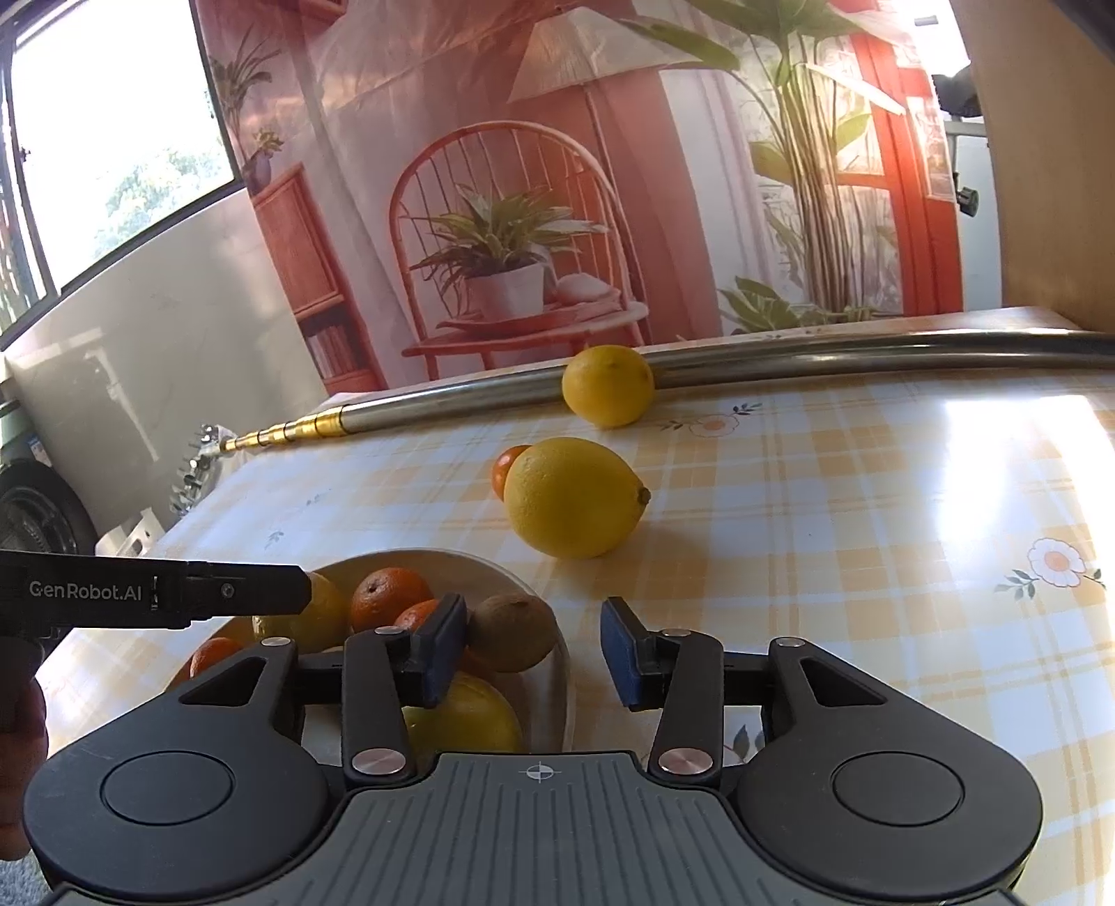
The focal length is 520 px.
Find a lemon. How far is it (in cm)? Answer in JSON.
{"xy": [575, 498], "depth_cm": 21.5}
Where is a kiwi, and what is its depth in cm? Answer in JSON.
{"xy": [513, 631], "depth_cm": 13.3}
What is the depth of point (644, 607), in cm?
20.5
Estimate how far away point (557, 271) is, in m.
0.768
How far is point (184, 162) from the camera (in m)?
1.054
